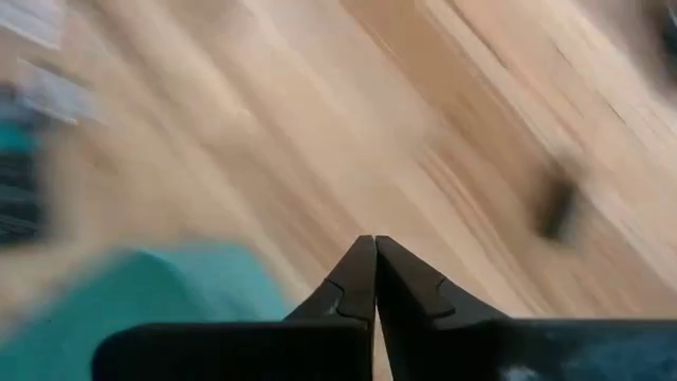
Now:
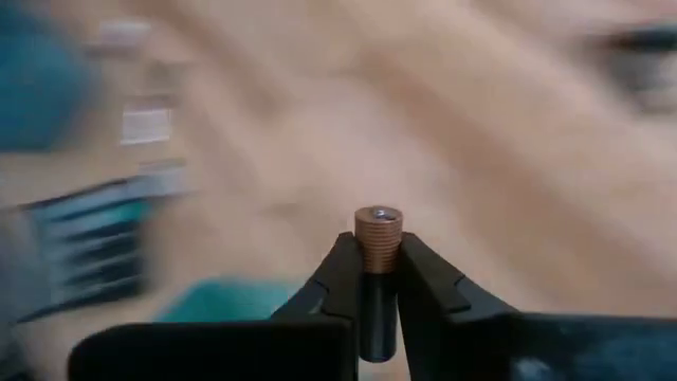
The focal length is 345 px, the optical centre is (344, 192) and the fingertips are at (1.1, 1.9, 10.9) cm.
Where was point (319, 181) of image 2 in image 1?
[269, 122]
